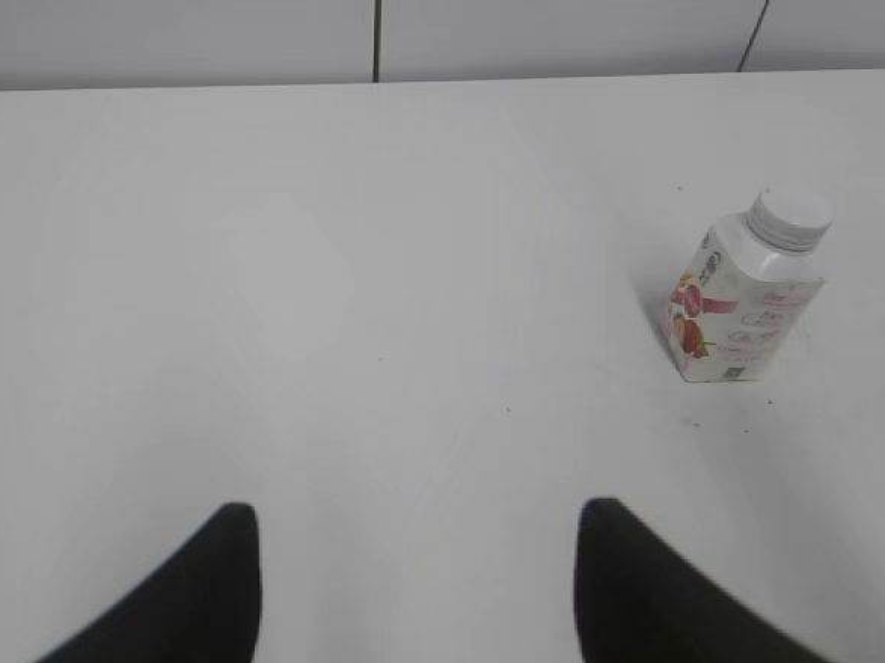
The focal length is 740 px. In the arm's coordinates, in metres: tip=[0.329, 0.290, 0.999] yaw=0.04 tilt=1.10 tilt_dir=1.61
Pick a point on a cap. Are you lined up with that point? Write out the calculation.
Cap: pixel (790, 219)
Going straight down, the gripper lands: below the picture
Gap right in the picture ≈ 0.188 m
Gap up in the picture ≈ 0.240 m
Picture right, in the arm's axes = (cos(yaw), sin(yaw)) = (cos(0.04), sin(0.04)) = (0.999, 0.040)
Picture up, in the arm's axes = (-sin(yaw), cos(yaw)) = (-0.040, 0.999)
Move = gap right · picture right + gap up · picture up = 0.188 · (0.999, 0.040) + 0.240 · (-0.040, 0.999) = (0.178, 0.247) m
Goal = tip + move = (0.329, 0.290) + (0.178, 0.247) = (0.507, 0.537) m
Length of the move = √(0.178² + 0.247²) = 0.304 m
Lined up (within 0.02 m)? 0.304 ≥ 0.02, so no
